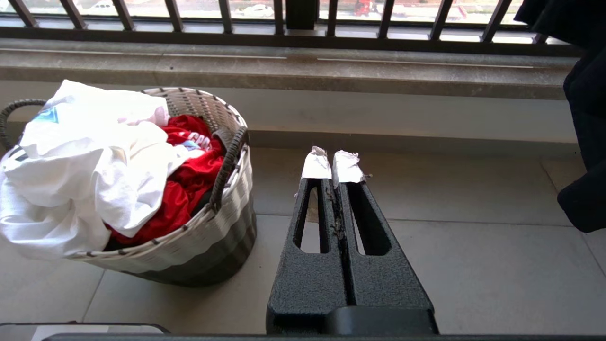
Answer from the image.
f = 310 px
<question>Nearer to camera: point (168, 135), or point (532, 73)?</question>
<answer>point (168, 135)</answer>
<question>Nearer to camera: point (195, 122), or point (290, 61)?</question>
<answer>point (195, 122)</answer>
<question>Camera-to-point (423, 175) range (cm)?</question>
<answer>84.4 cm</answer>
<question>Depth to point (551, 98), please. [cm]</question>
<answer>75.1 cm</answer>
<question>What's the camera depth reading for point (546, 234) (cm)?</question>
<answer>74.7 cm</answer>
